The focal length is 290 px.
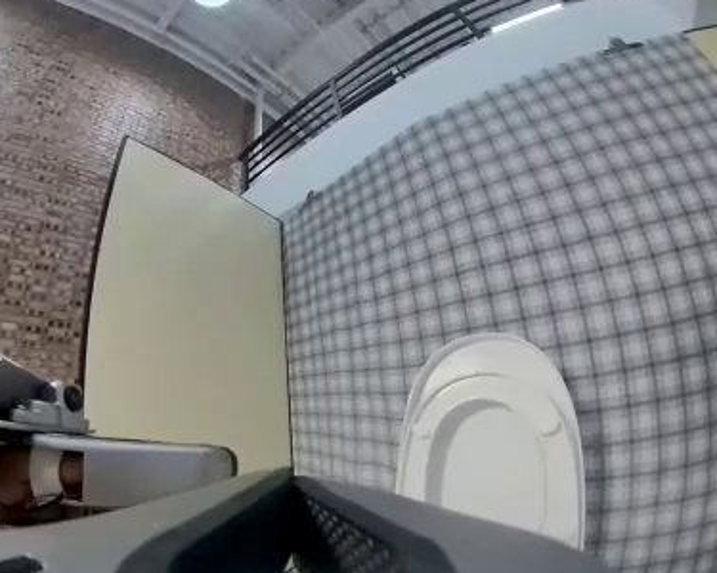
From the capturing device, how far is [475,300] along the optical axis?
0.822 m

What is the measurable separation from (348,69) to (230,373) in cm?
313.8

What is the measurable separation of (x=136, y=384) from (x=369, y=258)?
0.912 metres

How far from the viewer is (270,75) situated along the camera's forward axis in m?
3.928

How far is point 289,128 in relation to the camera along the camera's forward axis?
3.235m

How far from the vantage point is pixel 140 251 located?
79.5 centimetres

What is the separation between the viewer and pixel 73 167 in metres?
1.729

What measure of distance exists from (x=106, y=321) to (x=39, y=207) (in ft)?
6.751

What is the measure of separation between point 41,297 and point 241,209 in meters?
1.730

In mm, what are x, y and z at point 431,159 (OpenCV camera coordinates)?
(262, -444, 1014)

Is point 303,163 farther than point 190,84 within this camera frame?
No

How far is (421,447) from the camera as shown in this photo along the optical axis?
54.7 centimetres

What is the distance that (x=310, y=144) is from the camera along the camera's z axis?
2.629m

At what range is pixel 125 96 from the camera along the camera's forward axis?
2.312m

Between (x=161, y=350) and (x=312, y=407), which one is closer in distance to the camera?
(x=161, y=350)

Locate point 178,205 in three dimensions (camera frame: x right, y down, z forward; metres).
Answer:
(-0.679, -0.342, 0.983)

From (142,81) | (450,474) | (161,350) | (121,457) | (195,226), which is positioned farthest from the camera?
(142,81)

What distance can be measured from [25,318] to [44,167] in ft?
4.416

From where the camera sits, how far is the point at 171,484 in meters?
0.091

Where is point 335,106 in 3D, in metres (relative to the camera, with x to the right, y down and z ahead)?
(-0.159, -1.796, 2.719)

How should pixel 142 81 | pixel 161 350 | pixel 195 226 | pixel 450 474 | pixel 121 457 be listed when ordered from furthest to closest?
1. pixel 142 81
2. pixel 195 226
3. pixel 161 350
4. pixel 450 474
5. pixel 121 457

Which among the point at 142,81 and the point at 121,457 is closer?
the point at 121,457

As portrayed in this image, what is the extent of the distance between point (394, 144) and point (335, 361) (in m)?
0.890
